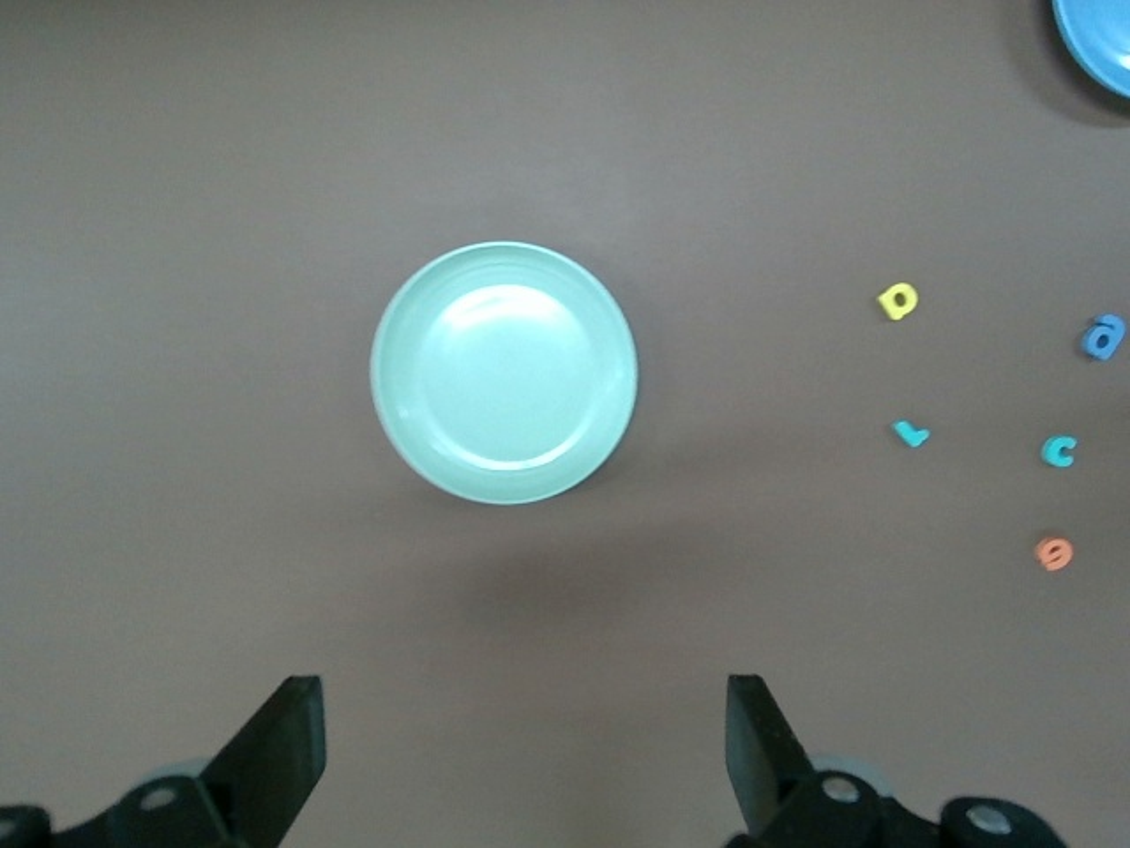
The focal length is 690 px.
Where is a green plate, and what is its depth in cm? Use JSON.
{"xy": [504, 352], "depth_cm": 52.6}
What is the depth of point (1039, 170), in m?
0.523
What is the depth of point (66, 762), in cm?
57.9
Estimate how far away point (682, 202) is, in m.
0.523
